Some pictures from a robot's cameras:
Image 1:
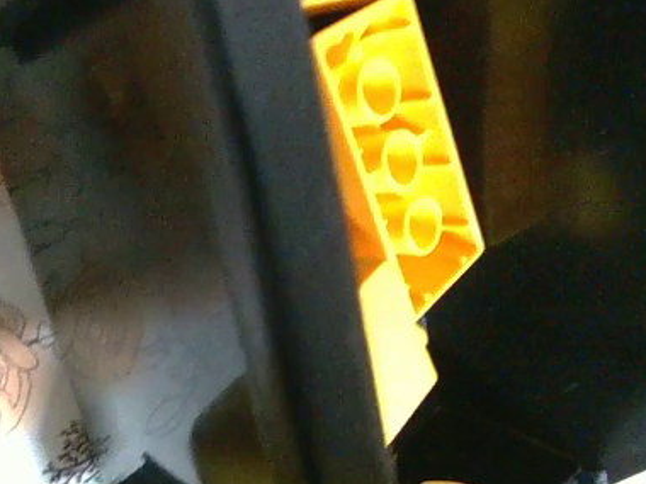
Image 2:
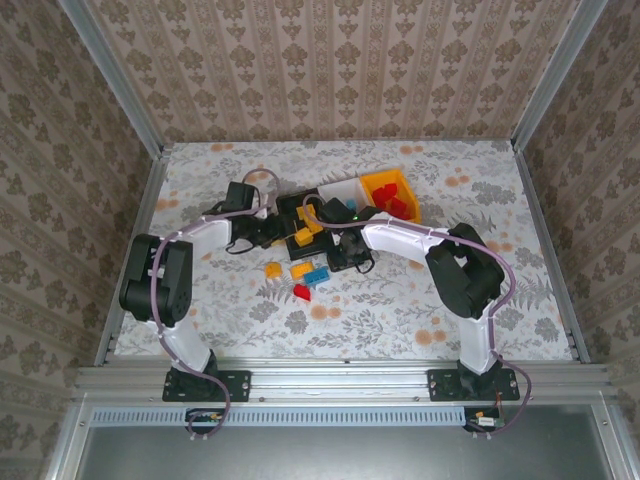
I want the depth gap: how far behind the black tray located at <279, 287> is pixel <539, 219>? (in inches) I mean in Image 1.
4.2 in
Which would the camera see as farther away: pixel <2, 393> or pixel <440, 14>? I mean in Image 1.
Pixel <440, 14>
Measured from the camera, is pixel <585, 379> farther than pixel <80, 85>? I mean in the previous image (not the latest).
Yep
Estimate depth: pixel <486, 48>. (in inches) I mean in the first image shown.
6.1 in
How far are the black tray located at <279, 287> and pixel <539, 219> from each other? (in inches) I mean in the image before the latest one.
4.7 in
